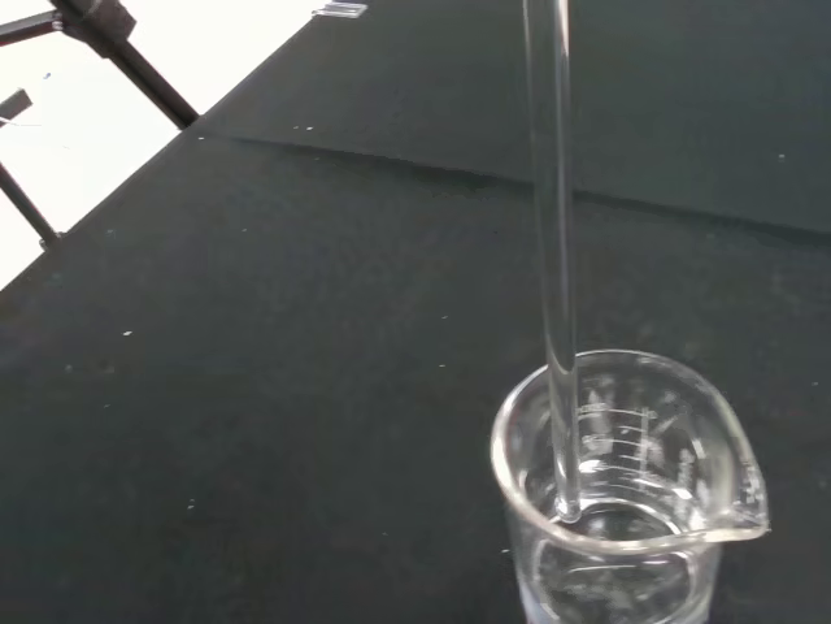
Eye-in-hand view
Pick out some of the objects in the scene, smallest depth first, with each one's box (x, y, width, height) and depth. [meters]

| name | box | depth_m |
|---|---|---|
| clear glass beaker | [491, 351, 278, 273] | 0.262 |
| black metal stand | [0, 164, 60, 83] | 1.069 |

